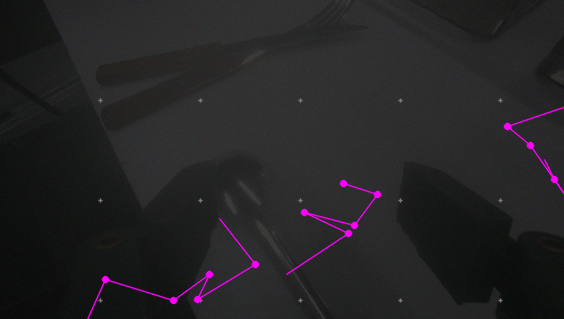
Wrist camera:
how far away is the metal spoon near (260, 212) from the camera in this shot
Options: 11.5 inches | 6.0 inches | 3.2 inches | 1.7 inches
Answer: 6.0 inches
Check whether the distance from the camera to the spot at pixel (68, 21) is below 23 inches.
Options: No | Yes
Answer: Yes
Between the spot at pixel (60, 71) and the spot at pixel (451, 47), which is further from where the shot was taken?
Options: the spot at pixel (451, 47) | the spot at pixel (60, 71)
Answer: the spot at pixel (60, 71)
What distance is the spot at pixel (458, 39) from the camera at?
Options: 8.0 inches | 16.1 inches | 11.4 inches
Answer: 8.0 inches
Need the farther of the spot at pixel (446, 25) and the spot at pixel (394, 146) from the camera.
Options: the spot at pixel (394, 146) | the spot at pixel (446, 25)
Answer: the spot at pixel (446, 25)
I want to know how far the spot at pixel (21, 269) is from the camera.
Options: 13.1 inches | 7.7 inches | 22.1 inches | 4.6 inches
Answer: 7.7 inches
